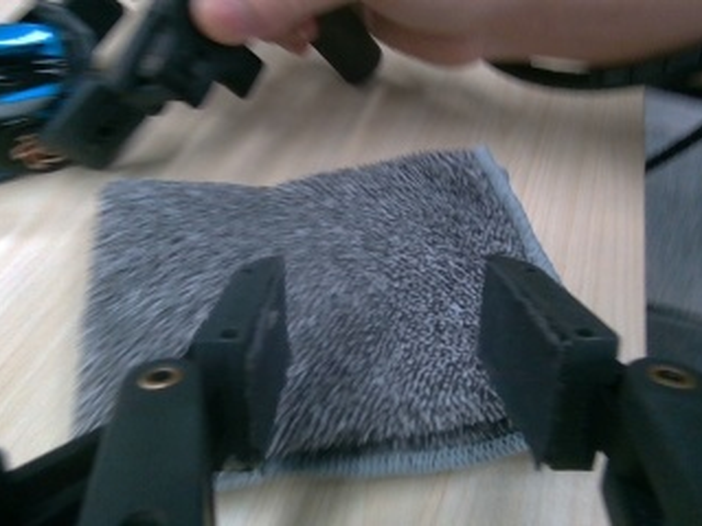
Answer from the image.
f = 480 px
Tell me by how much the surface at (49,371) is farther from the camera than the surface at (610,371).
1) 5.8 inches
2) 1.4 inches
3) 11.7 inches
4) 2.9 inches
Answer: 4
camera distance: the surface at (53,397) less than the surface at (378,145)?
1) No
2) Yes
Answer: 2
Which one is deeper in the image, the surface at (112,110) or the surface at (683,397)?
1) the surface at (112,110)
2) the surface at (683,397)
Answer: 1
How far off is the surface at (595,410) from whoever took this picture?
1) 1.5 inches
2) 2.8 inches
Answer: 2
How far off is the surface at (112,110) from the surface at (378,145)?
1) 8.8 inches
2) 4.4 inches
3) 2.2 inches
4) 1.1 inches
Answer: 2
